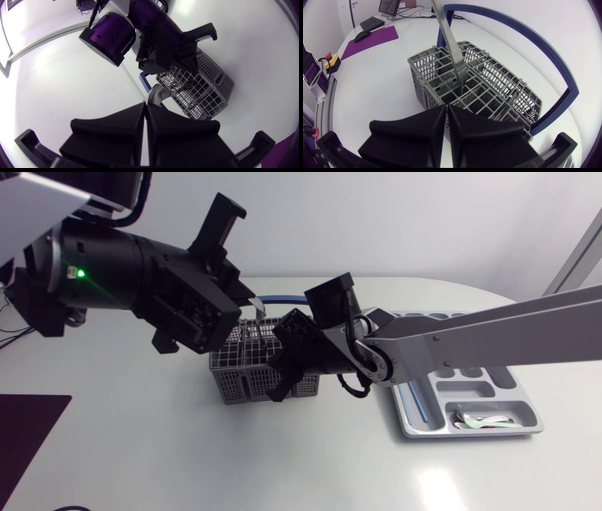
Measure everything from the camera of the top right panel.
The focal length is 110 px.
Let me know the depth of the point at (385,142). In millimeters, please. Approx. 36 mm
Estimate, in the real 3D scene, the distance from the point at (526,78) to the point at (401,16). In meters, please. Approx. 0.982 m
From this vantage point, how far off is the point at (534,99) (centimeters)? Approx. 13.8 cm
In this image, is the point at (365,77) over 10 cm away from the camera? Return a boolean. True
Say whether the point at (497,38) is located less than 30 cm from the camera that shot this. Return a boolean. False
